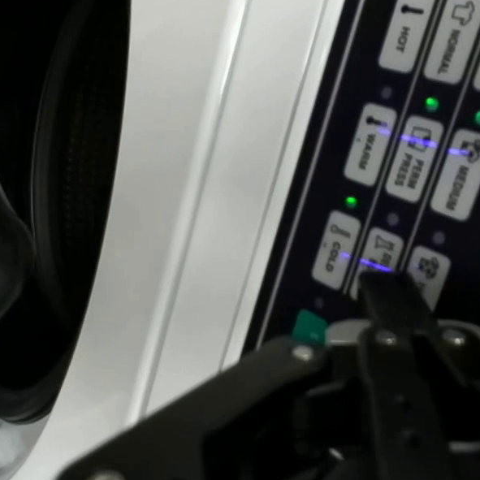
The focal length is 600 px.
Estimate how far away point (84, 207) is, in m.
0.75
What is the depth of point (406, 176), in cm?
17.3
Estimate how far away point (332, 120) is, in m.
0.19
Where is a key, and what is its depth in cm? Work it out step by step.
Position in the image: (462, 175)
Edge pixels: (447, 216), (477, 133)
Size in the image = √((477 − 447)² + (216 − 133)²) = 88 px
Physical size ≈ 2.4 cm
Depth = focal length × physical size / size in the image = 600 × 2.4 / 88 = 16.4 cm
